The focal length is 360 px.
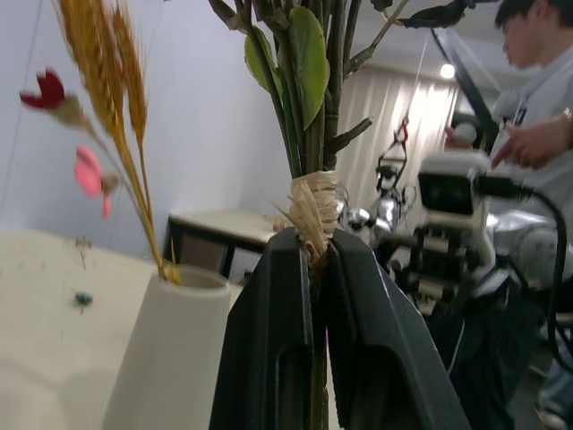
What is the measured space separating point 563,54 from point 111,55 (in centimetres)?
118.4

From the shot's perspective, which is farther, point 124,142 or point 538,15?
point 538,15

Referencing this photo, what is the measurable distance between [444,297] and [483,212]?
6.9 cm

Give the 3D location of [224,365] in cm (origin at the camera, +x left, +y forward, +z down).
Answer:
(1.1, 6.1, 2.6)

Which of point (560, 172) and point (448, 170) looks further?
point (560, 172)

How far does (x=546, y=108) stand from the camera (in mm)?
915

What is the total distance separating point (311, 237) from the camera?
86mm

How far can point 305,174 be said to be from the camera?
9.8 centimetres

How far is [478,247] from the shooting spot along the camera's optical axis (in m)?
0.253

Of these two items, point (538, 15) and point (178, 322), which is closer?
point (178, 322)

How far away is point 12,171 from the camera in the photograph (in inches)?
28.63

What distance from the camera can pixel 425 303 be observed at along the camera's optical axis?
0.859 ft

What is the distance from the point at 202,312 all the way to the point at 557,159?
1.007 meters

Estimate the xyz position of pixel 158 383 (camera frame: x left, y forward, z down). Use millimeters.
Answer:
(85, 232, 111)

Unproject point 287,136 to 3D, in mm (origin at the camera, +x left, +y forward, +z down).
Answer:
(0, 104, -23)

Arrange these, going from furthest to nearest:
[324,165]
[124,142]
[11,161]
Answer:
[11,161], [124,142], [324,165]

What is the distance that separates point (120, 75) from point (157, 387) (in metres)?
0.199

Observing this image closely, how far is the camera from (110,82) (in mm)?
204

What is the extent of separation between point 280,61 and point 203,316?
0.615 ft

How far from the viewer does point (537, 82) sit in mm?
946

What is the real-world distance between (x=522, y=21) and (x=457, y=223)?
1.133 meters

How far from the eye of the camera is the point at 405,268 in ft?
0.923

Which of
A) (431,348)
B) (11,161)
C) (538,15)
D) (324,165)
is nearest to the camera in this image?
(431,348)
